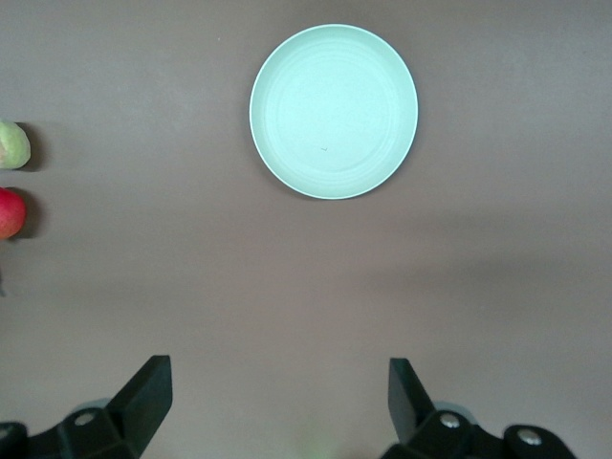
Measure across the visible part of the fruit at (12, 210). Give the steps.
Real span ≈ 6.2 cm
Opposite edges: (12, 191), (12, 234)
Apparent span = 234 − 191 = 43 px
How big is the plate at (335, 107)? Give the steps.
Real span ≈ 23.1 cm
Opposite edges: (333, 24), (333, 198)
Apparent span = 198 − 24 = 174 px
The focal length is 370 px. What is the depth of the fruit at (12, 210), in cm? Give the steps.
Depth = focal length × real span / apparent span = 370 × 6.2 / 43 = 53.3 cm
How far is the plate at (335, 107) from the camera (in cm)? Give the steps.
Depth = focal length × real span / apparent span = 370 × 23.1 / 174 = 49.1 cm
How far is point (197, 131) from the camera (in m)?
0.53
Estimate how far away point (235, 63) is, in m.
0.51
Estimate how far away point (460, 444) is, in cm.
9.5
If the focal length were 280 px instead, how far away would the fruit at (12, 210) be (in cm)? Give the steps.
Depth = focal length × real span / apparent span = 280 × 6.2 / 43 = 40.4 cm
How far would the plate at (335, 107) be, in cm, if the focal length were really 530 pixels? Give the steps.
Depth = focal length × real span / apparent span = 530 × 23.1 / 174 = 70.4 cm
